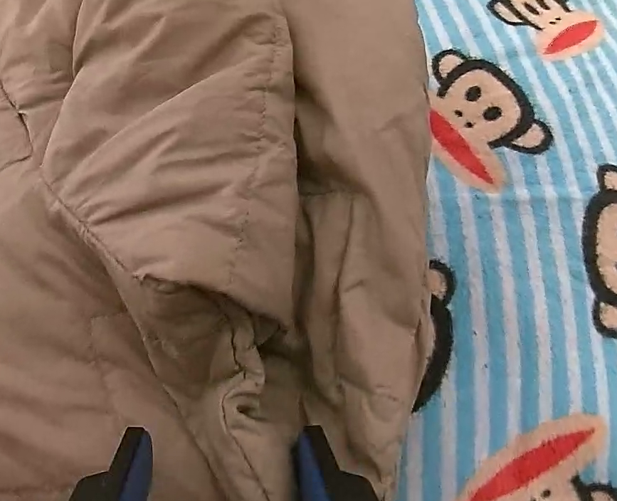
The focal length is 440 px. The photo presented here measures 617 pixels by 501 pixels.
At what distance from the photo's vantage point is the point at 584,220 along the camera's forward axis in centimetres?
18.2

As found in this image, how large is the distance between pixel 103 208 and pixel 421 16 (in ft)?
0.754

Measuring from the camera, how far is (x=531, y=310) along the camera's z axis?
176mm

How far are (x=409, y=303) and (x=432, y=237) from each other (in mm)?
84

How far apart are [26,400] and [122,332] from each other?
38 mm

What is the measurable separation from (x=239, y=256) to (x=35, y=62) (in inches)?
4.94

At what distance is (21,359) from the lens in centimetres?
11.1

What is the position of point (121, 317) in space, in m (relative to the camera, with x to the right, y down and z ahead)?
(-0.057, 0.020, 0.124)

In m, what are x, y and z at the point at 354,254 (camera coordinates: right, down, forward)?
(0.013, 0.001, 0.123)

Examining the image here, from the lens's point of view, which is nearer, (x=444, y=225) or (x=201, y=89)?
(x=201, y=89)

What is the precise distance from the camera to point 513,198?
0.194 m

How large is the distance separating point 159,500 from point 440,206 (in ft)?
0.555

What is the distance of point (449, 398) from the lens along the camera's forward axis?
0.566ft

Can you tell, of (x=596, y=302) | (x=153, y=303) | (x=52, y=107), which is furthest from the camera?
(x=596, y=302)

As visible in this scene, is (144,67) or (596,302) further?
(596,302)

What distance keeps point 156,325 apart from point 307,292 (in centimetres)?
4.4

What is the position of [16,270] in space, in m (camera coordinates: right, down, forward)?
(-0.091, 0.003, 0.116)

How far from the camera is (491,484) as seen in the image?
0.155m

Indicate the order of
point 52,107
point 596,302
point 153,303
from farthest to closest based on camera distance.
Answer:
point 596,302
point 52,107
point 153,303

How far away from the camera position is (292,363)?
4.96 inches

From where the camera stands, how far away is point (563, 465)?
150mm

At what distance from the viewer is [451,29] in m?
0.234
